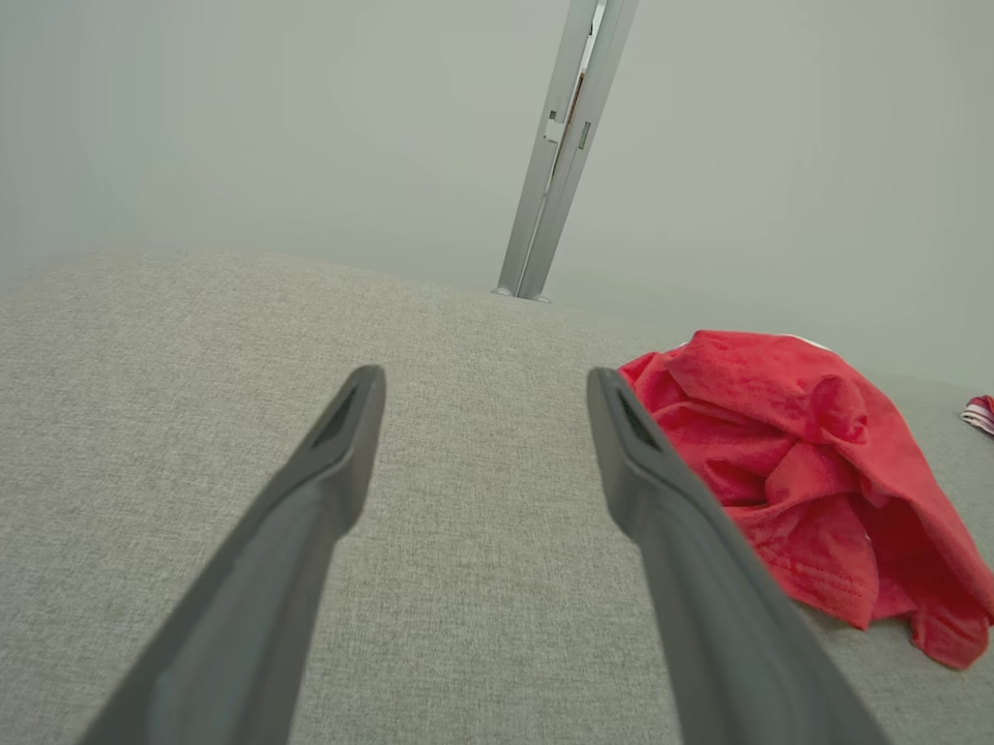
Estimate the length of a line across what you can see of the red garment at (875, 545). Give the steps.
Real size ≈ 19.8 cm
Edges: (710, 331), (967, 664)
Size in the image = √((967 − 710)² + (664 − 331)²) = 421 px
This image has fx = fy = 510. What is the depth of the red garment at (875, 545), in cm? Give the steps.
Distance from the camera = focal length × real size ÷ size in the image = 510 × 19.8 ÷ 421 = 24.0 cm
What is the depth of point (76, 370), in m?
0.273
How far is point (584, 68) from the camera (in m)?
0.633
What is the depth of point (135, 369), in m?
0.282
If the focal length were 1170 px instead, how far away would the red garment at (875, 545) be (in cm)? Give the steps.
Distance from the camera = focal length × real size ÷ size in the image = 1170 × 19.8 ÷ 421 = 55.0 cm
